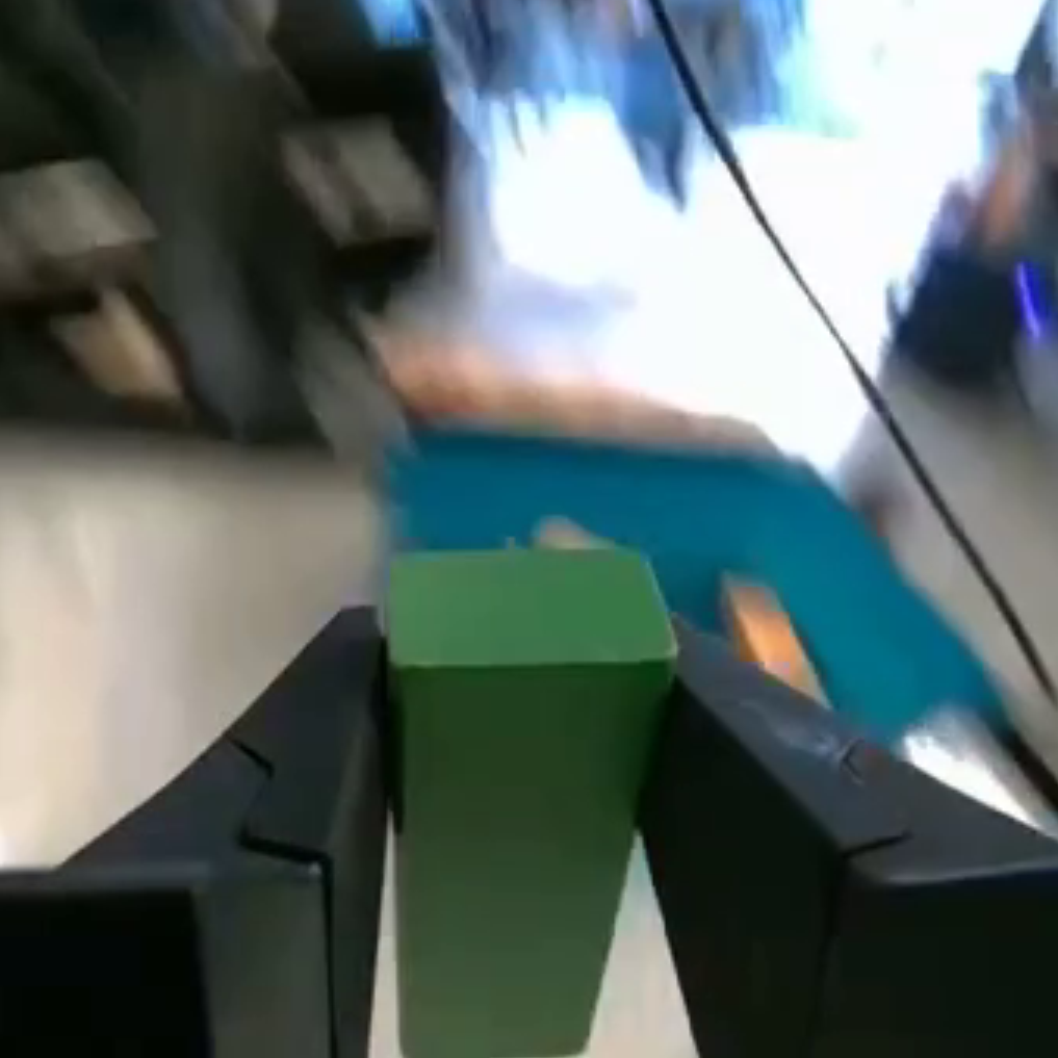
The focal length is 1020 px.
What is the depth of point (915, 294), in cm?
325.7
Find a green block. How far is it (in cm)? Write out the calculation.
Location: (525, 628)
Edge pixels: (401, 808), (635, 799)
Apparent size = √((635 - 401)² + (808 - 799)²) = 234 px
Real size ≈ 2.3 cm
Distance = focal length · real size / apparent size = 1020 · 2.3 / 234 = 10.0 cm
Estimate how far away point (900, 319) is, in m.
3.299
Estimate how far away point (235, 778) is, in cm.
7.0
